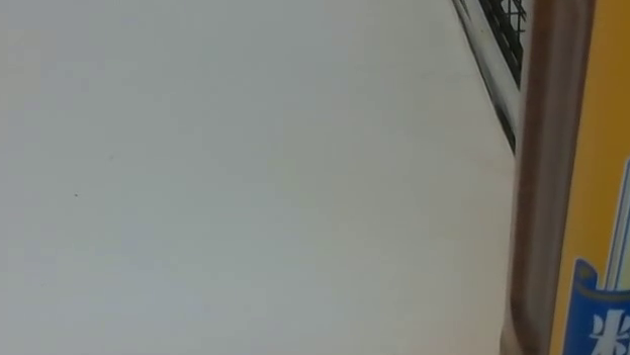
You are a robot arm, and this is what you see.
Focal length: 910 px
Checking pixel [463, 16] against pixel [577, 1], the one with less depth is pixel [577, 1].
From the viewpoint of this photo, pixel [433, 174] is 36 cm away.
From where the picture was taken, pixel [42, 25] is about 48 cm away.
Straight-line distance, pixel [42, 25] to pixel [77, 253]: 18 cm.
Pixel [77, 253] lies at roughly 34 cm from the camera.
The camera sees pixel [482, 268] at a depth of 32 cm.
